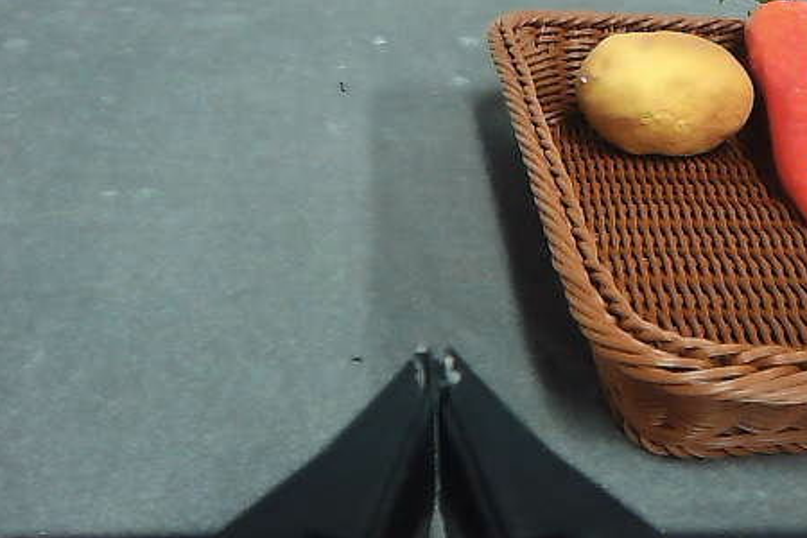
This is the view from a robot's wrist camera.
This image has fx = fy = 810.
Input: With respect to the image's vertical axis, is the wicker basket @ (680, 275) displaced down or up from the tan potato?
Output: down
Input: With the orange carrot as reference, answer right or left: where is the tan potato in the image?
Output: left
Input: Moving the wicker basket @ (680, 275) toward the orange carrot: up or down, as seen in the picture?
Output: up
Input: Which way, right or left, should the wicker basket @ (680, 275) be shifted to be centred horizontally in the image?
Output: left
